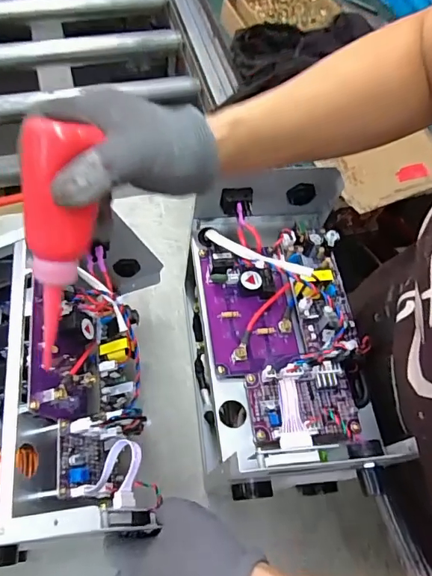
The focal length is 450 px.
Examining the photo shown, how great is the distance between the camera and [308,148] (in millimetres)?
353

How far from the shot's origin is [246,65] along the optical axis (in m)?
0.796

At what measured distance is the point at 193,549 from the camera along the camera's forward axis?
314 mm

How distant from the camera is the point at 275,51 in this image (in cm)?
82.0

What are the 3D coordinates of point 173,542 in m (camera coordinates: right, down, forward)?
(-0.033, 0.185, 0.318)

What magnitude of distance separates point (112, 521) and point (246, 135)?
0.951ft

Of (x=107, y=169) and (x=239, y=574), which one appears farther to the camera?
(x=239, y=574)

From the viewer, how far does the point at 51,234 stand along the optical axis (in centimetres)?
27.7

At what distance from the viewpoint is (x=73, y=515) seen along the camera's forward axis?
28.4cm

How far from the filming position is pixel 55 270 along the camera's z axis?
0.950 feet

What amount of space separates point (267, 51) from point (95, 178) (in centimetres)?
68.1

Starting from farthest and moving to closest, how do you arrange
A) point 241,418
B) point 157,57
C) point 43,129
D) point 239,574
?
point 157,57 → point 241,418 → point 239,574 → point 43,129

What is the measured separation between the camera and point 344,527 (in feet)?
1.655

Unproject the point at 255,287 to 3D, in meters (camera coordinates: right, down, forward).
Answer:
(0.035, 0.001, 0.442)

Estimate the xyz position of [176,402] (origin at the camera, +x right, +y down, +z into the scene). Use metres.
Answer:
(-0.053, 0.145, 0.559)

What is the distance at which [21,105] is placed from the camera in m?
0.784

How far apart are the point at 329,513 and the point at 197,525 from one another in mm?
250

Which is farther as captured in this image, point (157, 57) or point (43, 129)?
point (157, 57)

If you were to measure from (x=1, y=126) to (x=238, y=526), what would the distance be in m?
0.774

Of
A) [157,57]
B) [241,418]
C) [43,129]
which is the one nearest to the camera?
[43,129]

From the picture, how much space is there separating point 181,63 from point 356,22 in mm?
350

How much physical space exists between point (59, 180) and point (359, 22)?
842 mm
